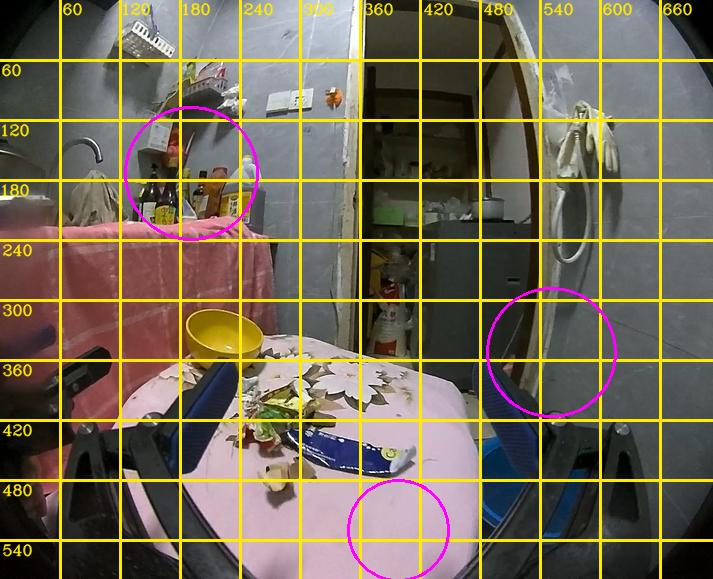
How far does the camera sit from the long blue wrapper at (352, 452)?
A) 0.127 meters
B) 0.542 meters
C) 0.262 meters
C) 0.262 meters
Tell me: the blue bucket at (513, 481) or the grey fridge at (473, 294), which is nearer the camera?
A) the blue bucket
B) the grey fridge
A) the blue bucket
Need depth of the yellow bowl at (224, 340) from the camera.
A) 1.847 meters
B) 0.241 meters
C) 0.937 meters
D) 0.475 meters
D) 0.475 meters
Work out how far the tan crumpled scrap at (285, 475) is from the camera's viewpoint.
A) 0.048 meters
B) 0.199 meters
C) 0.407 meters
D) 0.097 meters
B) 0.199 meters
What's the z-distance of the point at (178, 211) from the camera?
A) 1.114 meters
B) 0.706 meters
B) 0.706 meters
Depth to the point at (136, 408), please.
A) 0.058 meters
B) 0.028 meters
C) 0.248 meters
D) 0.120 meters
C) 0.248 meters
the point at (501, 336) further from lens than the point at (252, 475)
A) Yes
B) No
A) Yes
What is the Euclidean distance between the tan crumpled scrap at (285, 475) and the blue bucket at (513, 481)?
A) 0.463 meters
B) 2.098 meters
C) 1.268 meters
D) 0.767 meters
A) 0.463 meters
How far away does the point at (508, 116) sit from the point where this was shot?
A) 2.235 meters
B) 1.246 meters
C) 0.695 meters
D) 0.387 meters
B) 1.246 meters
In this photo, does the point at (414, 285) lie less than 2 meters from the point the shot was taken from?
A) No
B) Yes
B) Yes
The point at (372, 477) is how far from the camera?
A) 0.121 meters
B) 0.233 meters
B) 0.233 meters
